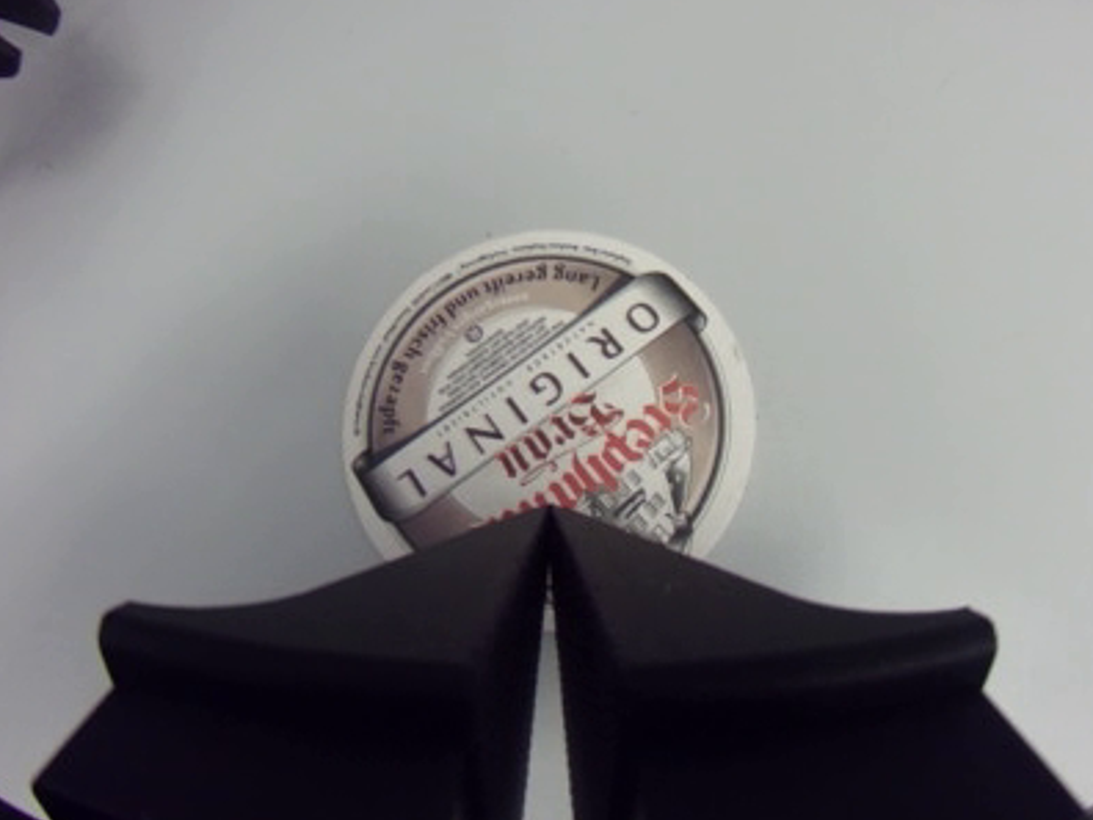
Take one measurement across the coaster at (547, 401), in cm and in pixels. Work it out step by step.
True size ≈ 10.1 cm
Opposite edges: (345, 397), (751, 393)
Size in pixels = √((751 - 345)² + (397 - 393)²) = 406 px
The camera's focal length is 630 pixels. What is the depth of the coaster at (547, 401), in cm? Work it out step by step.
Depth = focal length × true size / size in pixels = 630 × 10.1 / 406 = 15.7 cm
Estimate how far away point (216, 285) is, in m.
0.18
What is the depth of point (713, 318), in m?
0.15
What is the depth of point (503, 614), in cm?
7.3
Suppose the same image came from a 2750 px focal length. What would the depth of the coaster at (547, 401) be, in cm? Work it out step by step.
Depth = focal length × true size / size in pixels = 2750 × 10.1 / 406 = 68.4 cm
